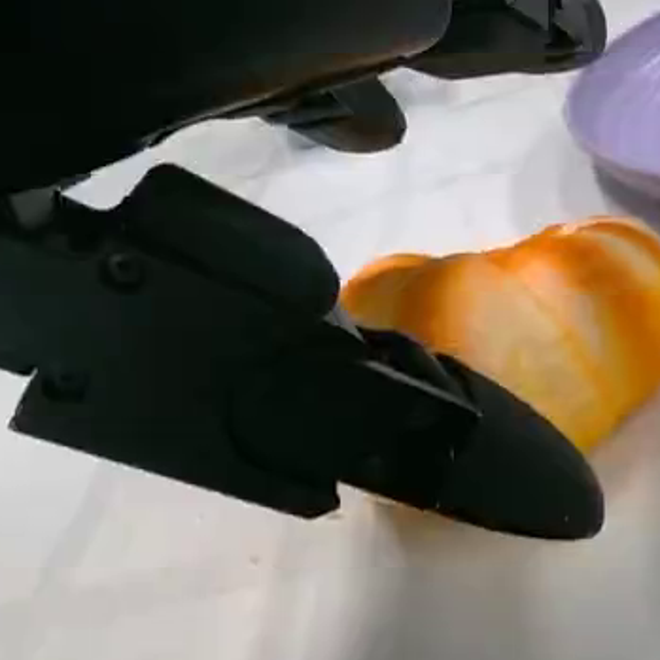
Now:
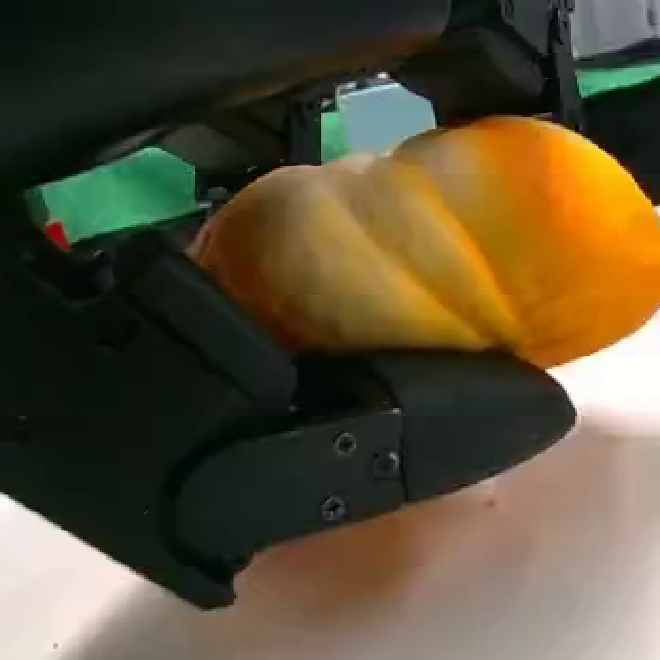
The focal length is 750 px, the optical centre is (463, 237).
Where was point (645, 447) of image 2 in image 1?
hidden
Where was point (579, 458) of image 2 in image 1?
hidden
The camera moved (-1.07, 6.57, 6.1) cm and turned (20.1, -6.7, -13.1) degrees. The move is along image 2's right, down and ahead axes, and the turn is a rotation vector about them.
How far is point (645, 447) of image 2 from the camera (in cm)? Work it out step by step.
Same point in image 1: hidden, so can't triangulate
Depth ~ 15.8 cm
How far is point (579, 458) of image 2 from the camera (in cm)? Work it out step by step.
Same point in image 1: hidden, so can't triangulate
Depth ~ 15.8 cm
